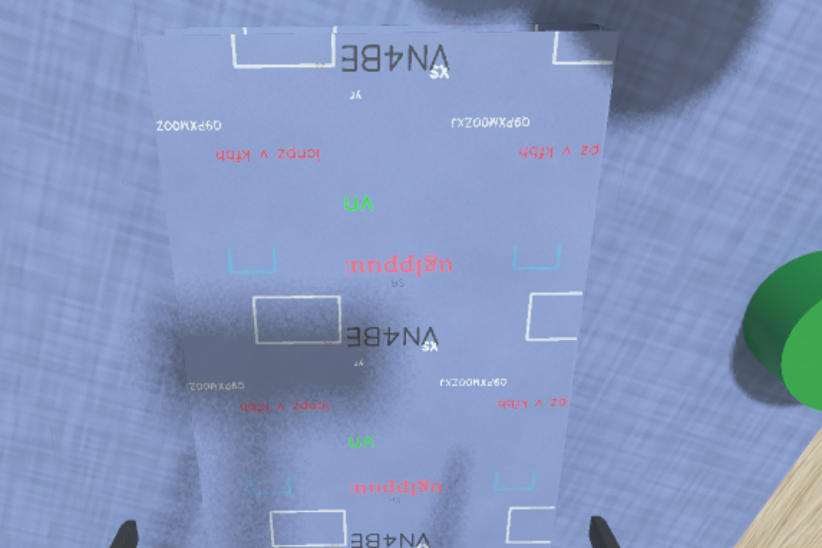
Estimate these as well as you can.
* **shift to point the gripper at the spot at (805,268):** 14.6 centimeters to the right; 0.9 centimeters up
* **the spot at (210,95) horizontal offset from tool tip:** 4.1 centimeters to the left
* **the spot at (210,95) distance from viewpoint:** 18.5 centimeters
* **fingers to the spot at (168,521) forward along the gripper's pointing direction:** 11.2 centimeters
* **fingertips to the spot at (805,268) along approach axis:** 10.3 centimeters
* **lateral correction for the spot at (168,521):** 7.7 centimeters to the left
